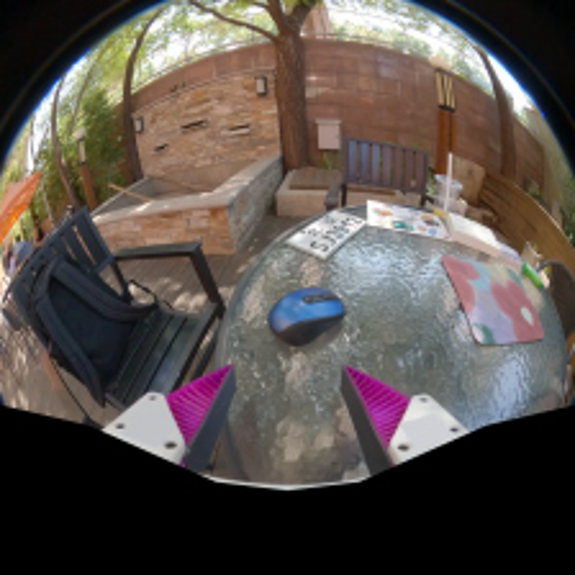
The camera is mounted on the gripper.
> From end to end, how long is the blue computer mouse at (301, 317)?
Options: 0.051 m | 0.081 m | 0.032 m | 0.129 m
0.081 m
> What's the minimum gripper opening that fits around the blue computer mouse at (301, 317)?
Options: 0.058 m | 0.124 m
0.058 m
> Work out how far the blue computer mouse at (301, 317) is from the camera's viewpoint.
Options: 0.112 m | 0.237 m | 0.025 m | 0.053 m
0.237 m
